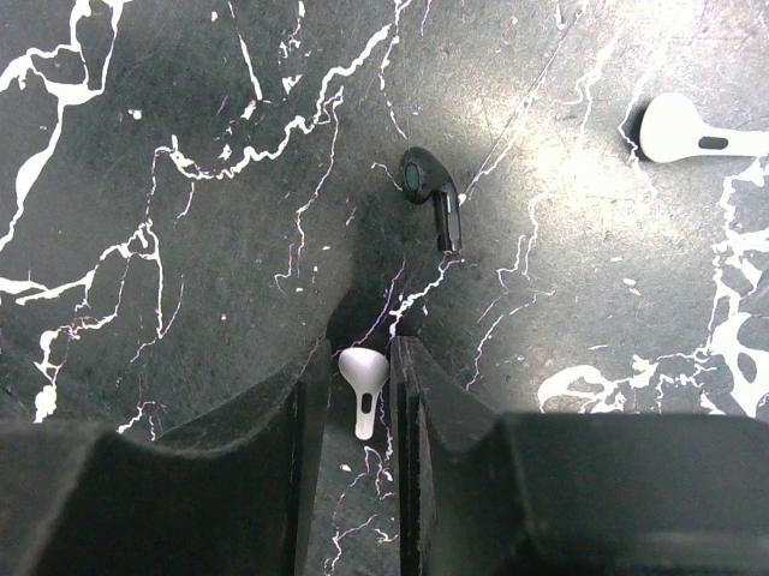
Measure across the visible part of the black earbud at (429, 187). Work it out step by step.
Actual size: about 2.9 cm
Endpoints: (407, 151), (461, 238)
Apparent size = sqrt((461 - 407)^2 + (238 - 151)^2) = 102 px
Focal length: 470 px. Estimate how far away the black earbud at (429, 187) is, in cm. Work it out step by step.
Depth = focal length * actual size / apparent size = 470 * 2.9 / 102 = 13.4 cm
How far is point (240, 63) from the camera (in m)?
0.140
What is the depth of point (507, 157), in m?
0.134
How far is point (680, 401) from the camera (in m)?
0.142
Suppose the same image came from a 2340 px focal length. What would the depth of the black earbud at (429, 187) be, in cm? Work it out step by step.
Depth = focal length * actual size / apparent size = 2340 * 2.9 / 102 = 66.5 cm
